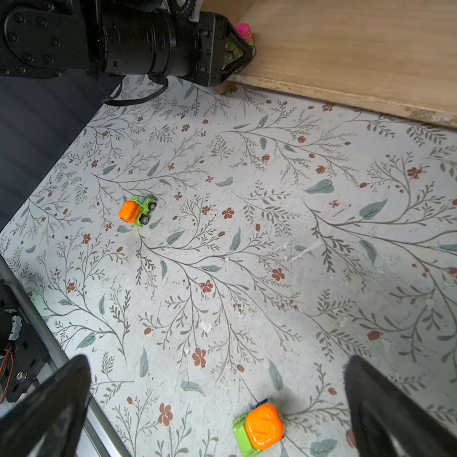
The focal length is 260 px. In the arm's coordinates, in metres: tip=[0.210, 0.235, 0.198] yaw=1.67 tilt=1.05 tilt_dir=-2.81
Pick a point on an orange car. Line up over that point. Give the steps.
Orange car: at (256, 431)
Where the gripper would land: (287, 377)
Offset right in the picture ≈ -0.026 m
Offset up in the picture ≈ -0.036 m
Picture right, in the arm's axes = (cos(yaw), sin(yaw)) = (cos(1.67), sin(1.67)) = (-0.099, 0.995)
Picture up, in the arm's axes = (-sin(yaw), cos(yaw)) = (-0.995, -0.099)
Move = offset right × picture right + offset up × picture up = -0.026 × (-0.099, 0.995) + (-0.036) × (-0.995, -0.099) = (0.038, -0.022) m
New position = tip + move = (0.210, 0.235) + (0.038, -0.022) = (0.248, 0.213) m
Distance to move = √(0.038² + (-0.022)²) = 0.044 m
Lined up before the move (within 0.02 m)? 0.044 ≥ 0.02, so no
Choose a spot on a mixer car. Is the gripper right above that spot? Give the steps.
Mixer car: at (138, 210)
Where the gripper would land: (287, 377)
Offset right in the picture ≈ -0.185 m
Offset up in the picture ≈ 0.206 m
Picture right, in the arm's axes = (cos(yaw), sin(yaw)) = (cos(1.67), sin(1.67)) = (-0.099, 0.995)
Picture up, in the arm's axes = (-sin(yaw), cos(yaw)) = (-0.995, -0.099)
Move = offset right × picture right + offset up × picture up = -0.185 × (-0.099, 0.995) + 0.206 × (-0.995, -0.099) = (-0.187, -0.204) m
New position = tip + move = (0.210, 0.235) + (-0.187, -0.204) = (0.023, 0.031) m
Distance to move = √((-0.187)² + (-0.204)²) = 0.277 m
Lined up (within 0.02 m)? 0.277 ≥ 0.02, so no
